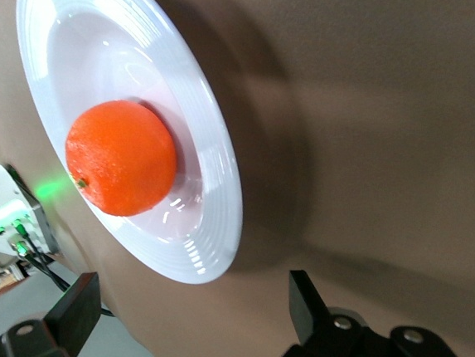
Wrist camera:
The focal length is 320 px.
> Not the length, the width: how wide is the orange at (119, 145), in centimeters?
7 centimeters.
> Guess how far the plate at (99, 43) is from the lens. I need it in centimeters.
21 centimeters.
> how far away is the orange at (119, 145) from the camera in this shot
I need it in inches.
7 inches.
